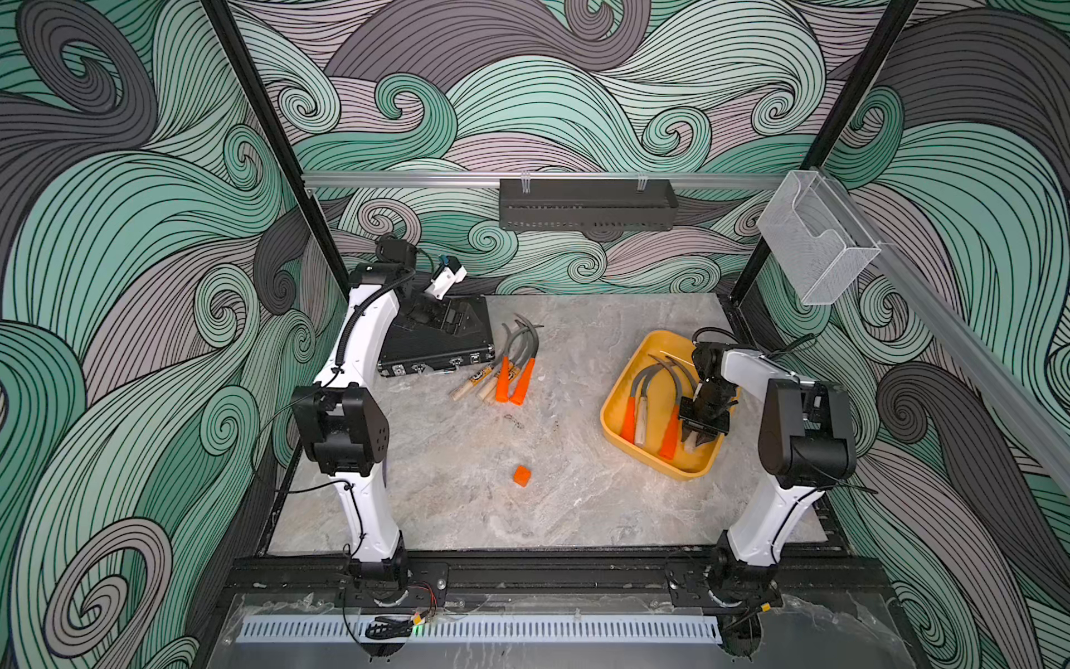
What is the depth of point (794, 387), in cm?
54.5
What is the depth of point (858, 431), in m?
0.832
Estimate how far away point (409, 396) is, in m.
1.015
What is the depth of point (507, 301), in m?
1.230
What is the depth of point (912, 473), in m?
0.718
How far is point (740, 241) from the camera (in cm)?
112.7
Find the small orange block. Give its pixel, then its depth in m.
(520, 476), 0.860 m
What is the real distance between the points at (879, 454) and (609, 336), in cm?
61.3
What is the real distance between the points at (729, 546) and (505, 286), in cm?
86.2
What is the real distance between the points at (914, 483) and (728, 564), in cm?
37.5
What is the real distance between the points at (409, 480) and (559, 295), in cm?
68.2
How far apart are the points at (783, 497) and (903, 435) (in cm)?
38.8
